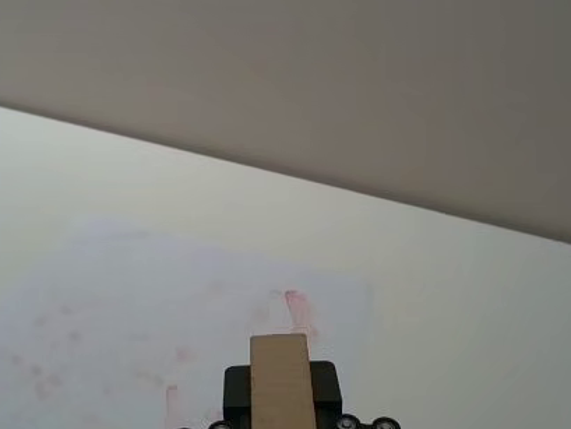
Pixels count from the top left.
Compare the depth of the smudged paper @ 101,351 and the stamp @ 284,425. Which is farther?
smudged paper
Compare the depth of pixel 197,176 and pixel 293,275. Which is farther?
pixel 197,176
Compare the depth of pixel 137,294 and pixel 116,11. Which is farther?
pixel 116,11
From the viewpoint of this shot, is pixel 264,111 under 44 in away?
yes
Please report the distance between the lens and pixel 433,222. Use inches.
18.2
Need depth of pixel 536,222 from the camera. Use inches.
17.9
